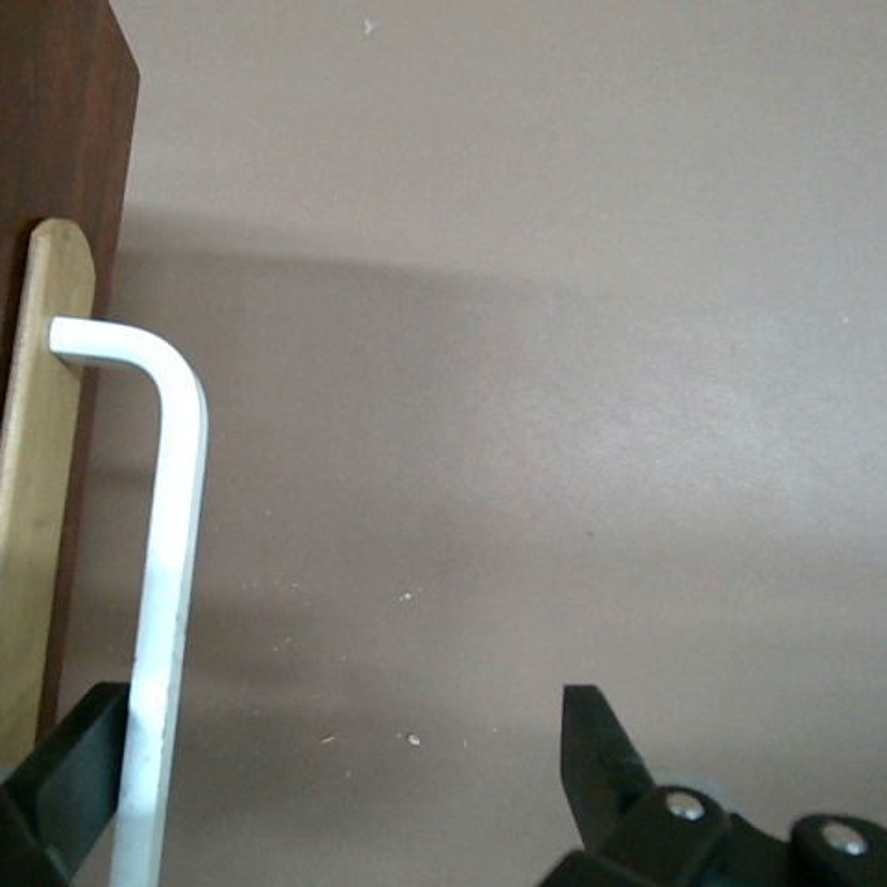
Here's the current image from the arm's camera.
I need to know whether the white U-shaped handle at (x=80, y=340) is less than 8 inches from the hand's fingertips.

yep

